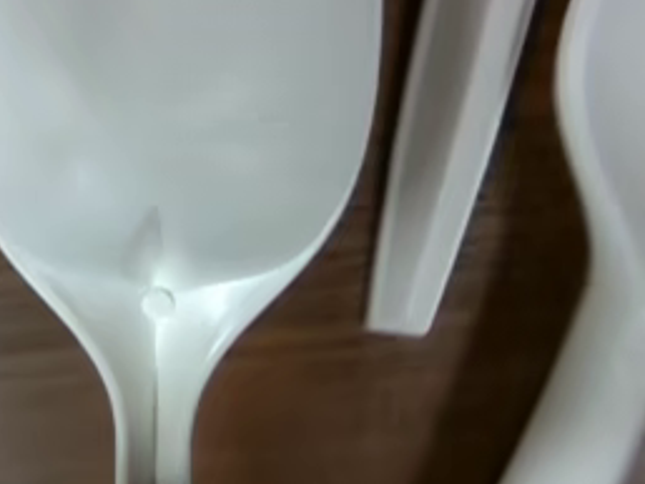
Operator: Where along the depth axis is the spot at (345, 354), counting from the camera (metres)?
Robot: about 0.110 metres
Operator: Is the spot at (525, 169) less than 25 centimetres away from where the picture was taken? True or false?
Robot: true
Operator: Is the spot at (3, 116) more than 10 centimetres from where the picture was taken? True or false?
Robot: false
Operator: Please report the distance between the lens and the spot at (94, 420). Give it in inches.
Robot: about 4.3 inches
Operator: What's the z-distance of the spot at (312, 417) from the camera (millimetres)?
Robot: about 112 millimetres
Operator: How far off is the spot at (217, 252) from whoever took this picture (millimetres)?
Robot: about 86 millimetres
